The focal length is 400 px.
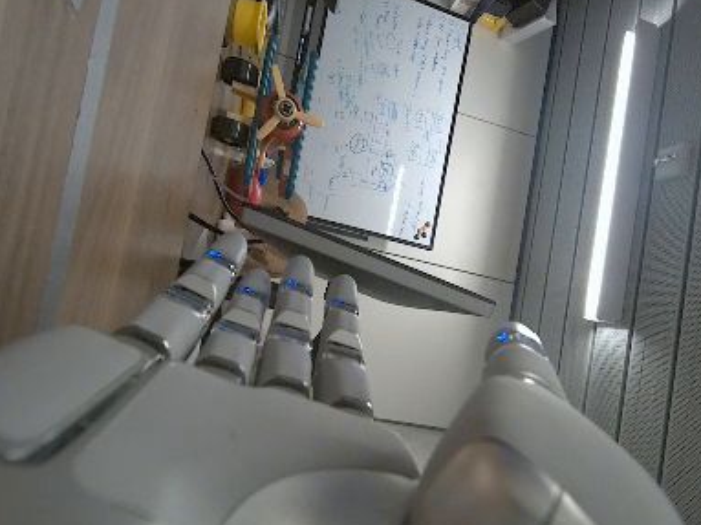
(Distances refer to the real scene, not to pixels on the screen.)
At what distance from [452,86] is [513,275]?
1.056 m

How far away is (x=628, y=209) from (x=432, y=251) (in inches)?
38.10

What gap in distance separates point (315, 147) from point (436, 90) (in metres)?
0.724

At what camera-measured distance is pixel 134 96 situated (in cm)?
29.2

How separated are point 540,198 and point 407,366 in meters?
1.193

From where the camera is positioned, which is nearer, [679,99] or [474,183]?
[679,99]

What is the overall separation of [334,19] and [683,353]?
2.053 m

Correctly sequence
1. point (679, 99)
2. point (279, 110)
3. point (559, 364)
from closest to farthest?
point (279, 110) < point (679, 99) < point (559, 364)

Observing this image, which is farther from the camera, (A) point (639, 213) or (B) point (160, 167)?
(A) point (639, 213)

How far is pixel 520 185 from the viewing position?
2451mm

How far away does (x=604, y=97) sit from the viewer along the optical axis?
6.633 feet

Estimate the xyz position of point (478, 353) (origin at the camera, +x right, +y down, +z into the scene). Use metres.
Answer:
(0.765, 0.507, 2.356)

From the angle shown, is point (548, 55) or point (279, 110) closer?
point (279, 110)

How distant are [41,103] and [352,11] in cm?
226.0

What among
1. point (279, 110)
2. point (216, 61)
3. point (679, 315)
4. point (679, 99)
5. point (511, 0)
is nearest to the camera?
point (216, 61)

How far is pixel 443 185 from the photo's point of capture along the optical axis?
2198mm

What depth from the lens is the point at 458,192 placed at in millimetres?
2387

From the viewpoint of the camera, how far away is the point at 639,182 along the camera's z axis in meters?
1.701

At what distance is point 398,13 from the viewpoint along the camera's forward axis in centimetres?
219.7

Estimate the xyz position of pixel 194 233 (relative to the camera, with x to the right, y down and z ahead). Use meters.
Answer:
(-0.216, -0.036, 0.579)

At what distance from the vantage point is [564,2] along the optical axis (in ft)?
8.271

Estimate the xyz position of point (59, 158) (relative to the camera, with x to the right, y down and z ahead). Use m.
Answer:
(-0.146, -0.048, 0.214)

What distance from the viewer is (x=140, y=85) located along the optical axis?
29.7 cm
